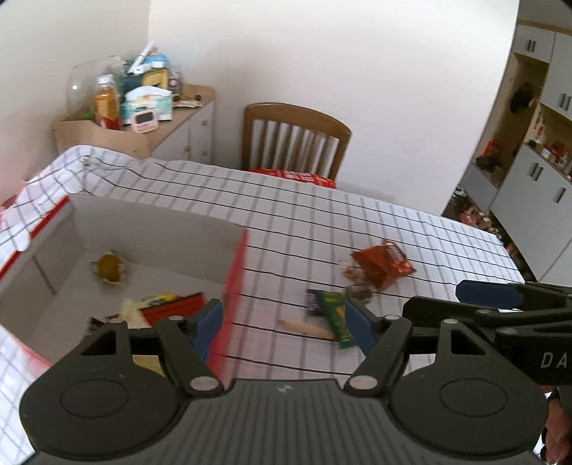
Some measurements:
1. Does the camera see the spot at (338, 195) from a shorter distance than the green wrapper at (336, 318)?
No
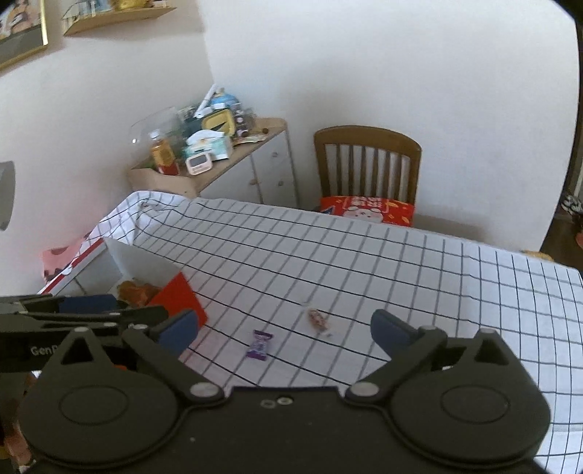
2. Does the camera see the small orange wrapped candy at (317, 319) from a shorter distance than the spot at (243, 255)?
Yes
